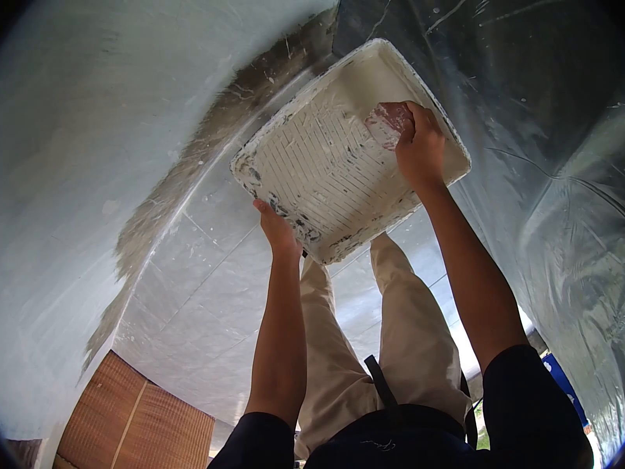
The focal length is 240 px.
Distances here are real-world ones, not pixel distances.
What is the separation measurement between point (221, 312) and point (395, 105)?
1266mm

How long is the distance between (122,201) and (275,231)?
0.343m

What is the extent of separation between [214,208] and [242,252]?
9.10 inches

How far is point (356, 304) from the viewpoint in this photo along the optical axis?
1156mm

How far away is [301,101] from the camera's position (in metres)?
0.362

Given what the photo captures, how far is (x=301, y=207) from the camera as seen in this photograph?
45.4cm

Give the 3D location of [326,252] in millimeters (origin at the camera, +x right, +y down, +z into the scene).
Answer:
(29, 36, 487)

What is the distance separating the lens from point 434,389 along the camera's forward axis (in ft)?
1.115

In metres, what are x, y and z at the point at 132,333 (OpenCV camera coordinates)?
(-1.443, 0.780, 1.396)

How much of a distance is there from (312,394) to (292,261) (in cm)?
29.5

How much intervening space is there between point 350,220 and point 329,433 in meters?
0.430

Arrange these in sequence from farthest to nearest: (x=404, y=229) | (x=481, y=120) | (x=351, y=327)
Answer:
(x=351, y=327) → (x=404, y=229) → (x=481, y=120)

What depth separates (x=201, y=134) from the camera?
1.721 feet

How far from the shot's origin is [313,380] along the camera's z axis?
1.526 ft

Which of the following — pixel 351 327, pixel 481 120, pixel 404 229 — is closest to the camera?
pixel 481 120

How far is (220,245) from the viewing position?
3.391 ft

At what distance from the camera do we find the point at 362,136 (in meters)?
0.403

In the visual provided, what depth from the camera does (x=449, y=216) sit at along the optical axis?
0.282 meters

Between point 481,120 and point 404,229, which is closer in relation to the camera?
point 481,120

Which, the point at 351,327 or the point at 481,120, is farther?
the point at 351,327

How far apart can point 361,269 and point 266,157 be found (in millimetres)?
766

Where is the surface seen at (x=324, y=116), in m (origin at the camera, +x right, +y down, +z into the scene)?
(0.021, -0.210, 0.389)
